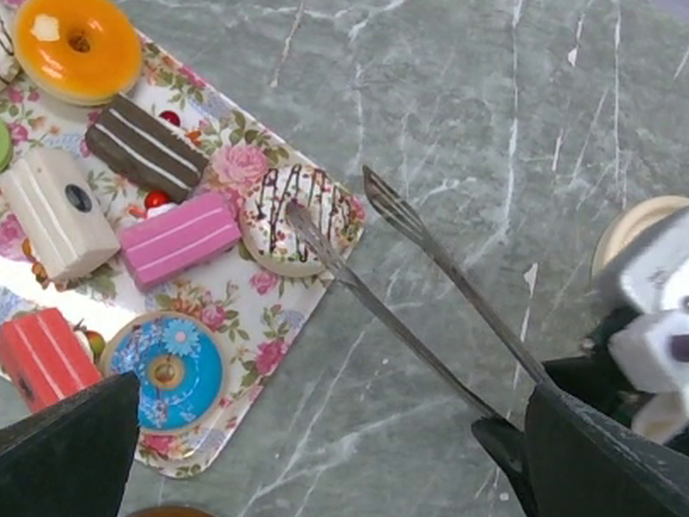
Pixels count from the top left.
**Question:** depth from camera for point (341, 215)
A) 18.9 centimeters
B) 65.8 centimeters
C) 28.6 centimeters
D) 43.4 centimeters
**Answer:** D

**Question:** Checking: how far is point (45, 204) from my camera right now?
A) 17.2 centimeters
B) 36.1 centimeters
C) 8.2 centimeters
**Answer:** B

**Question:** How far off is point (138, 157) from whoever took this picture?
A) 18.2 centimeters
B) 189.1 centimeters
C) 86.6 centimeters
D) 39.7 centimeters
**Answer:** D

**Question:** Point (310, 364) vs point (572, 380): is the first one farther from the camera?
A) Yes
B) No
**Answer:** A

**Question:** For this image, is point (580, 271) less than 28 centimeters away from the camera?
A) Yes
B) No
**Answer:** B

**Question:** Judge whether point (415, 417) lies more than 90 centimeters away from the camera.
A) No
B) Yes
**Answer:** A

